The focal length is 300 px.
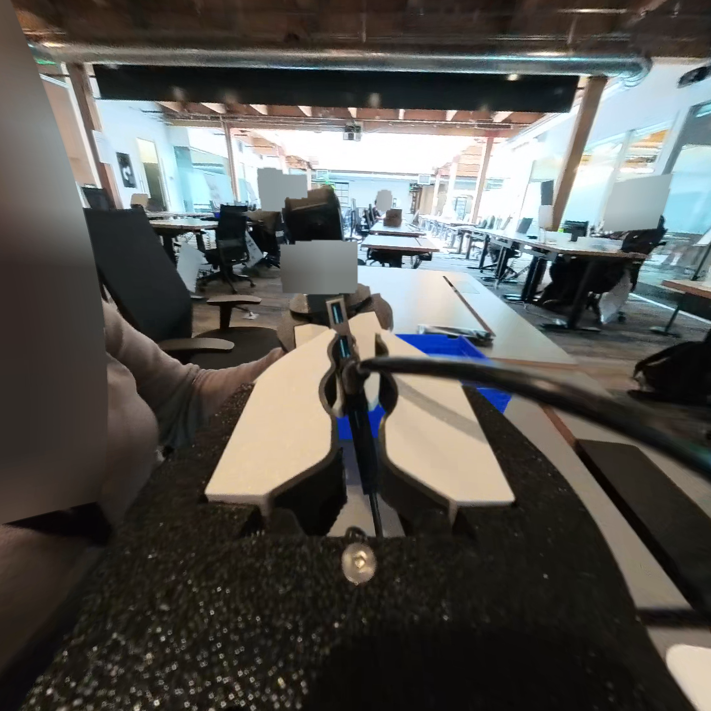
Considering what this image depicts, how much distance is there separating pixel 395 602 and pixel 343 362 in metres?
0.122

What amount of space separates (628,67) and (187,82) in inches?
230.58

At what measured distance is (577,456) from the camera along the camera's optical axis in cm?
47.6

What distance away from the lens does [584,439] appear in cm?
51.2

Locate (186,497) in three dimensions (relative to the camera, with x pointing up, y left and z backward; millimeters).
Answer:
(-30, 36, -63)

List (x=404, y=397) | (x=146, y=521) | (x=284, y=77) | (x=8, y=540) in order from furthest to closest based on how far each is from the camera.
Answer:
(x=284, y=77) → (x=8, y=540) → (x=404, y=397) → (x=146, y=521)

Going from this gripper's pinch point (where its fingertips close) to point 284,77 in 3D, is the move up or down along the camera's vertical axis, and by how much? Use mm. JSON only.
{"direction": "up", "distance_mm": 3999}

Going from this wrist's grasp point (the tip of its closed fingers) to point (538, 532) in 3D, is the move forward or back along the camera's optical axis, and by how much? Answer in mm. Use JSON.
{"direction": "back", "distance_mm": 86}

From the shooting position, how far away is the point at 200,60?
3.914 m

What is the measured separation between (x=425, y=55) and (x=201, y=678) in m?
5.334

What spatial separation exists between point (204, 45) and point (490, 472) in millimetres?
5808

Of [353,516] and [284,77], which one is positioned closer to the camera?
[353,516]

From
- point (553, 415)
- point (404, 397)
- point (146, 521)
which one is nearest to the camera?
point (146, 521)

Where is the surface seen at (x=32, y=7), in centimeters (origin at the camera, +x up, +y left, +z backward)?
(429.5, 399.3, -368.2)

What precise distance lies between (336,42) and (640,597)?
5.484m

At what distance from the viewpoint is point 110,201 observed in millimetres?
4404

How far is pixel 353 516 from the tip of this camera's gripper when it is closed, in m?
0.299

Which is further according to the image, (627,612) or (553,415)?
(553,415)

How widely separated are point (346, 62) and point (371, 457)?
5.322 m

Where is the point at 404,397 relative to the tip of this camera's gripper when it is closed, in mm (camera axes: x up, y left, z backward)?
(-22, -15, 54)

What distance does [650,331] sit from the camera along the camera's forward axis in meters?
3.215

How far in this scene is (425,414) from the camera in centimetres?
8.4

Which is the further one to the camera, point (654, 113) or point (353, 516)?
point (654, 113)

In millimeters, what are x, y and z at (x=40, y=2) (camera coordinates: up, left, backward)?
(4351, 3876, -3676)

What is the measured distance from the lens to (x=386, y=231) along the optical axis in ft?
12.715

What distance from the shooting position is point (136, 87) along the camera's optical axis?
14.797 feet

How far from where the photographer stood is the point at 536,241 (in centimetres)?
334.0
